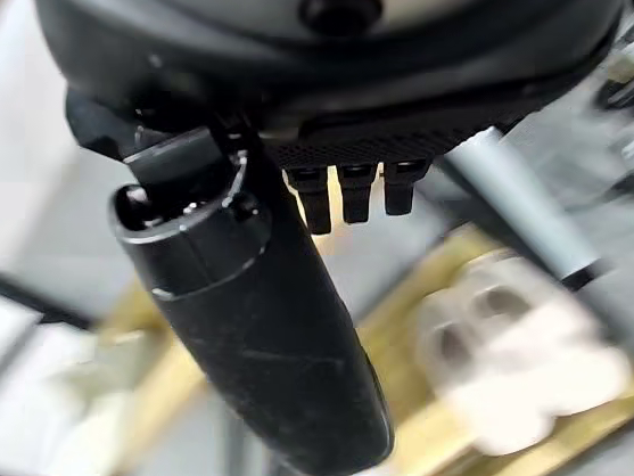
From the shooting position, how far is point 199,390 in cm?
35.5

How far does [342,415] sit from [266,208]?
0.057m

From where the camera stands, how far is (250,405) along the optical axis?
0.078m

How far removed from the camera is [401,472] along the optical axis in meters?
0.461

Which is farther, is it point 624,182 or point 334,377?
point 624,182

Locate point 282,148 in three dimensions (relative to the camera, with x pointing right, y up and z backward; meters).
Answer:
(-0.007, 0.018, -0.068)

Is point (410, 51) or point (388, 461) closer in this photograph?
point (410, 51)

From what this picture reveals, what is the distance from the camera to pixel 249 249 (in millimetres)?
60

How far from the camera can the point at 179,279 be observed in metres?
0.059

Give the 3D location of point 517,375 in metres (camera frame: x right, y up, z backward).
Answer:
(0.236, -0.162, -0.405)

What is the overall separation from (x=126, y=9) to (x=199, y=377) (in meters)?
0.368

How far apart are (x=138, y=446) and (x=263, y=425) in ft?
1.316

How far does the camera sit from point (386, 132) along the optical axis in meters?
0.064

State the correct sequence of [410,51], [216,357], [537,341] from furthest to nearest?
[537,341], [216,357], [410,51]

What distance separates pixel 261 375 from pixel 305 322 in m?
0.015

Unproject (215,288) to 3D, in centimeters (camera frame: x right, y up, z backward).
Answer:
(-1.8, -0.9, -6.1)

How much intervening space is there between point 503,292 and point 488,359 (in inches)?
3.46

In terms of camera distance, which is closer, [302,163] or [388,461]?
[302,163]

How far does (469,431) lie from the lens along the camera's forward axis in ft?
1.379

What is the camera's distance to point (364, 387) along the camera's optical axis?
3.40 inches

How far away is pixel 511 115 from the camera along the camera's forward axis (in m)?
0.062

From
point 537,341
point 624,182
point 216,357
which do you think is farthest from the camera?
point 624,182

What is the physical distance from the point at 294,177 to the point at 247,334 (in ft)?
0.205
